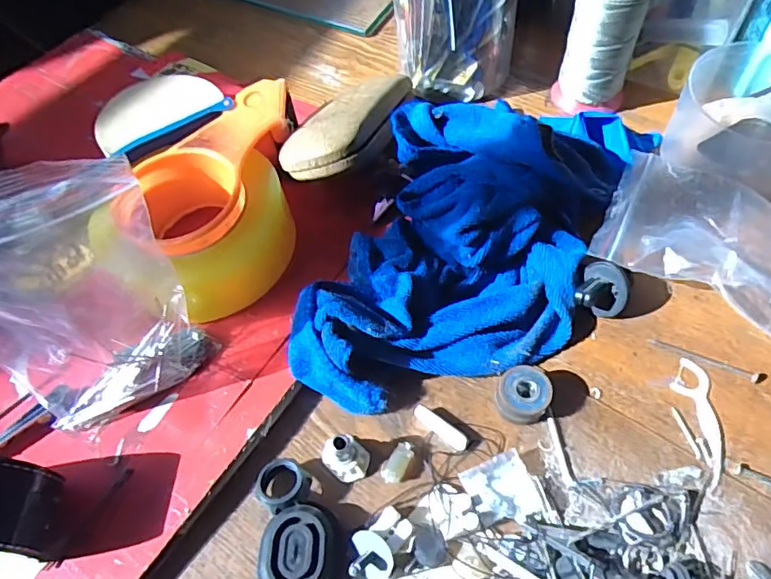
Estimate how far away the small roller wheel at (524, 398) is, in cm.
31.6
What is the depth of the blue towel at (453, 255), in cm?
35.5
